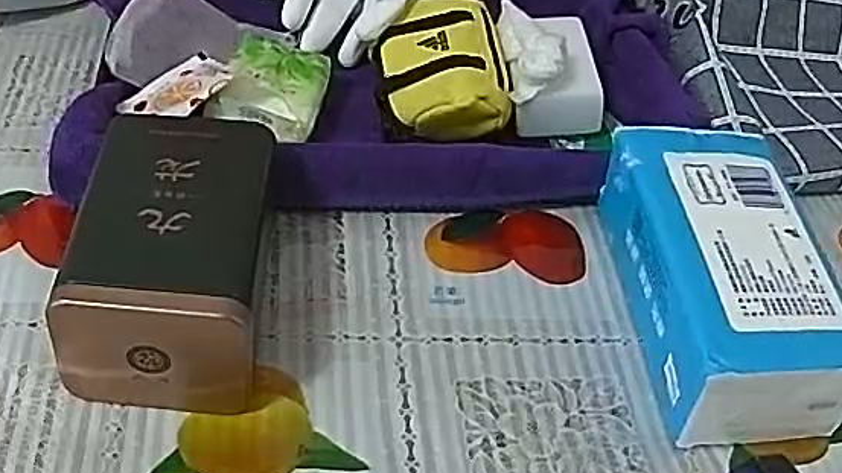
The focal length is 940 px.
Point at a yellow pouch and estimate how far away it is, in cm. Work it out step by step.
Position in the image: (439, 87)
Endpoints: (381, 78), (505, 60)
Apparent size = √((505 − 381)² + (78 − 60)²) = 125 px
Physical size ≈ 7.0 cm
Distance = focal length × physical size ÷ apparent size = 940 × 7.0 ÷ 125 = 52.6 cm
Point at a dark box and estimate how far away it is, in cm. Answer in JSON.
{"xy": [168, 262], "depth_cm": 36.0}
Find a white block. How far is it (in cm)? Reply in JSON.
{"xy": [561, 87], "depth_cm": 50.8}
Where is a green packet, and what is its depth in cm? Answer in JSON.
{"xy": [274, 95], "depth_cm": 49.7}
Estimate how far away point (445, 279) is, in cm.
45.1
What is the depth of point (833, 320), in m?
0.366
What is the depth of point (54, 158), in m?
0.457
